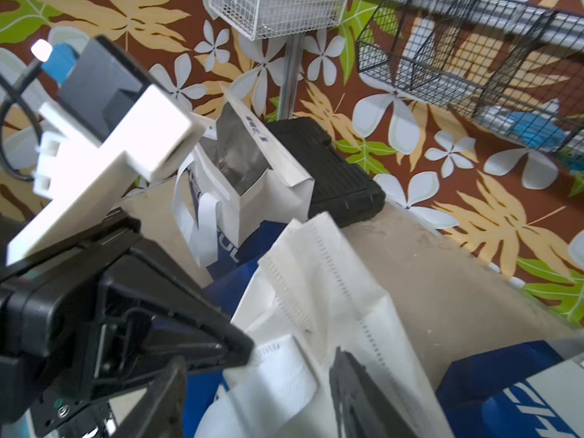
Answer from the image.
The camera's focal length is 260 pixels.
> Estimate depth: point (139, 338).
About 5.1in
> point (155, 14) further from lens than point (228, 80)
No
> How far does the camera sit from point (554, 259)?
About 22.8in
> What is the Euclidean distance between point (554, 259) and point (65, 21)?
About 38.3in
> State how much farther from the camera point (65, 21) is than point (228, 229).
About 2.1in
